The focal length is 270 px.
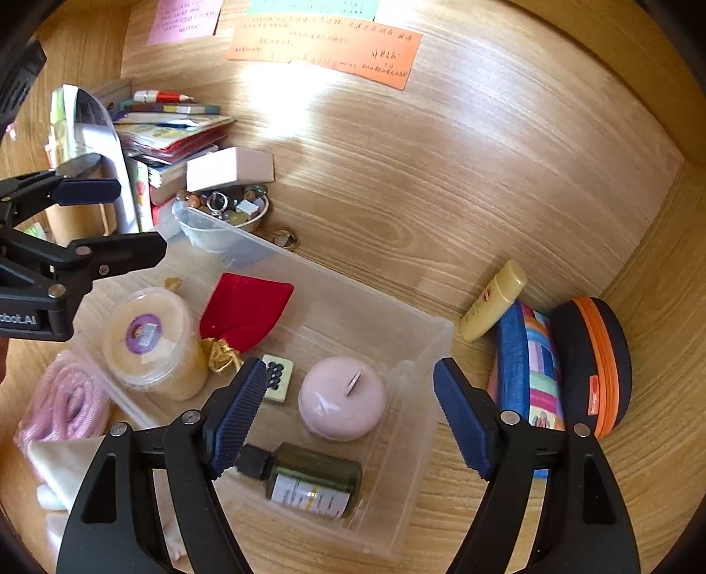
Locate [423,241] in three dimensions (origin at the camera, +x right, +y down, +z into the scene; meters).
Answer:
(0.083, -0.058, 0.290)

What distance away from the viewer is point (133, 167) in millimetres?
199

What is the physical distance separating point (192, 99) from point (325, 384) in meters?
0.34

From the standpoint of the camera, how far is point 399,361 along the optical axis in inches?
9.19

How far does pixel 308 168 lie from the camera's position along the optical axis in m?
0.28

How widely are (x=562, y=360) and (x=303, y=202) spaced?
1.077 ft

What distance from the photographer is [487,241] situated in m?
0.26

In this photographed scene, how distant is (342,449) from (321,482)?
60mm

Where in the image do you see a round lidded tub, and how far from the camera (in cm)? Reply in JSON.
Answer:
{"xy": [149, 340], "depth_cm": 13.1}

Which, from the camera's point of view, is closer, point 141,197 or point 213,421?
point 213,421

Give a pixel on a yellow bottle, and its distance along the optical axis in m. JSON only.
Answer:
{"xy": [494, 300], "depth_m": 0.250}

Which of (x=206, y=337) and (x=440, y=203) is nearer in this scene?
(x=206, y=337)

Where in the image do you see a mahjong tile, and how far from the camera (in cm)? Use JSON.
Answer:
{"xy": [276, 379], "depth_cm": 19.0}

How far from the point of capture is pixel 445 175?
238mm

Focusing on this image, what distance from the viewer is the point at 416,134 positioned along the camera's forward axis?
222 mm

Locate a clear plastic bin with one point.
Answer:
(423, 353)

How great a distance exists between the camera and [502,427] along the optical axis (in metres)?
0.07

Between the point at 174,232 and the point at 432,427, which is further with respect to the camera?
the point at 174,232

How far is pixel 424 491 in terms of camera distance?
0.17m

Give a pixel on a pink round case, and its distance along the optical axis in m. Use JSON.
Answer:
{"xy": [341, 398], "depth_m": 0.168}

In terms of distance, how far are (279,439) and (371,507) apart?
0.09 m

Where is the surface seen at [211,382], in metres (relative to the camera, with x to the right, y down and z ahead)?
(-0.108, 0.070, 0.188)

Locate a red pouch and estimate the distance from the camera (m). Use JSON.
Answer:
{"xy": [242, 309], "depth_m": 0.210}
